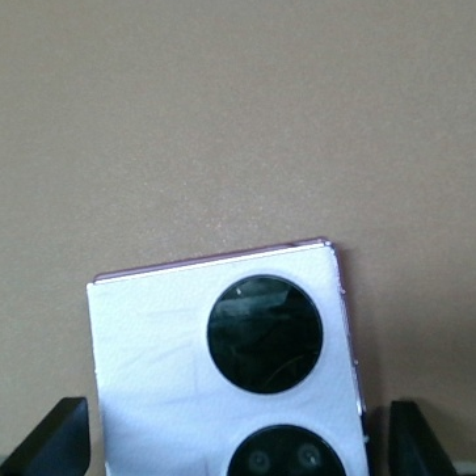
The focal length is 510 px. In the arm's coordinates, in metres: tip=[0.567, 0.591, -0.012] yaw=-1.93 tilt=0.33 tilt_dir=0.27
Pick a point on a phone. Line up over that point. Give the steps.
Phone: at (234, 399)
Where the gripper would land: (242, 413)
Gap right in the image: about 0.005 m
Gap up in the image: about 0.009 m
Image right, in the arm's axes = (cos(yaw), sin(yaw)) = (cos(-1.93), sin(-1.93)) = (-0.352, -0.936)
Image up, in the arm's axes = (-sin(yaw), cos(yaw)) = (0.936, -0.352)
Move = gap right * image right + gap up * image up = 0.005 * (-0.352, -0.936) + 0.009 * (0.936, -0.352) = (0.007, -0.008) m
Goal = tip + move = (0.567, 0.591) + (0.007, -0.008) = (0.574, 0.583) m
Length of the move = sqrt(0.007^2 + (-0.008)^2) = 0.011 m
Lined up before moving (within 0.02 m)? 0.011 < 0.02, so yes
